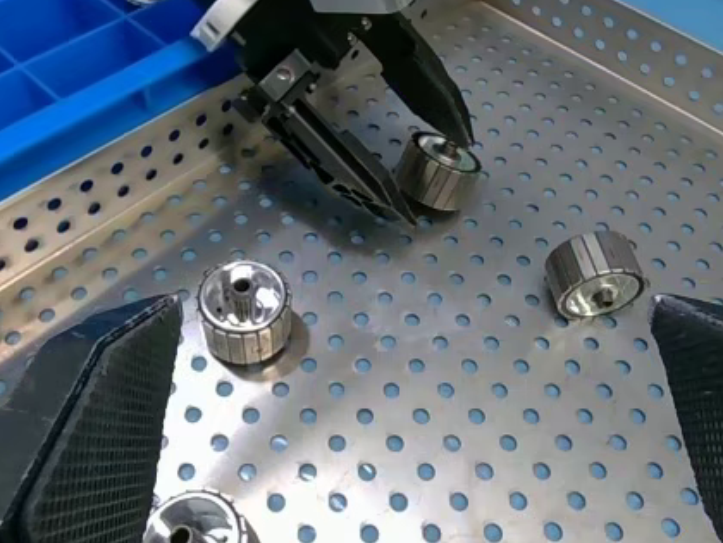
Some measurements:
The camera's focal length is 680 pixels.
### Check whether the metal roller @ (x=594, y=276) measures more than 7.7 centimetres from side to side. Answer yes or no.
no

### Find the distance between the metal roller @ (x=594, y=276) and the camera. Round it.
26 centimetres

